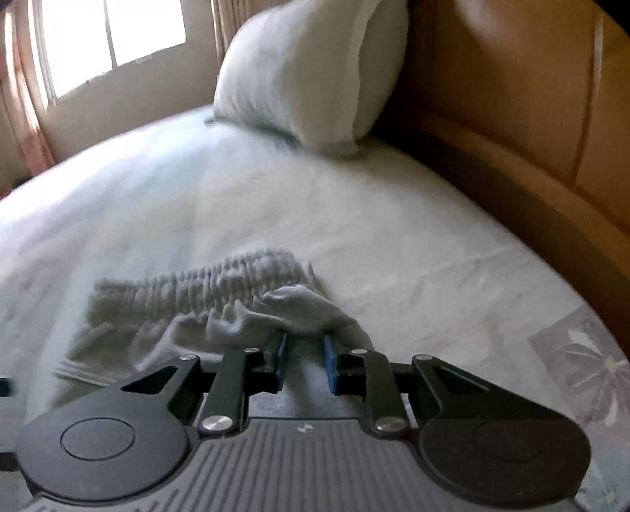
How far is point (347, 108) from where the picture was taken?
1.237 feet

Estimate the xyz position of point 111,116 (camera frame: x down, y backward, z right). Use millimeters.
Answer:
(-1253, -1749, -1591)

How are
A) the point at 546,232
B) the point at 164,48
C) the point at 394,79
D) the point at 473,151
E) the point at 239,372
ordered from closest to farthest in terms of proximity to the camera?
the point at 239,372 → the point at 546,232 → the point at 473,151 → the point at 394,79 → the point at 164,48

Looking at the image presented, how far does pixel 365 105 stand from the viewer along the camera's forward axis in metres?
0.364

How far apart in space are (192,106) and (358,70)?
2.070 m

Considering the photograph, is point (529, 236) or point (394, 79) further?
point (394, 79)

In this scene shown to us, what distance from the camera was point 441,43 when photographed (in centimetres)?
29.5

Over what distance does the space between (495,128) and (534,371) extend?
0.870 feet

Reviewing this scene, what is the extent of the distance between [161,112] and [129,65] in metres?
0.555

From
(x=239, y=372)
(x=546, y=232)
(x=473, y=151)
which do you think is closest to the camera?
(x=239, y=372)

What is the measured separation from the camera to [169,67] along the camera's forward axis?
1.689m

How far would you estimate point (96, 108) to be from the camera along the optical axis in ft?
5.477

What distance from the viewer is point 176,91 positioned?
5.930ft

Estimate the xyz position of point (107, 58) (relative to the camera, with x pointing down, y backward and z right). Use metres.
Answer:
(-1.735, -1.492, -1.629)

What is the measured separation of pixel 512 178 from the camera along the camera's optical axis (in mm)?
255

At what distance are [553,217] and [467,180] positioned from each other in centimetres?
14.2

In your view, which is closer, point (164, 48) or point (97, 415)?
point (97, 415)

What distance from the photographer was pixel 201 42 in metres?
1.639

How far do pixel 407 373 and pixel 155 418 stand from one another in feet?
0.234

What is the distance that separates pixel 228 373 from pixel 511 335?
0.710ft

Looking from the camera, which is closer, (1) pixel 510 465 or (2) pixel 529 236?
(1) pixel 510 465

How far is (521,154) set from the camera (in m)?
0.233

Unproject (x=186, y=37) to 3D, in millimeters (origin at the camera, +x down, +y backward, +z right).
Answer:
(-1810, -1594, -930)
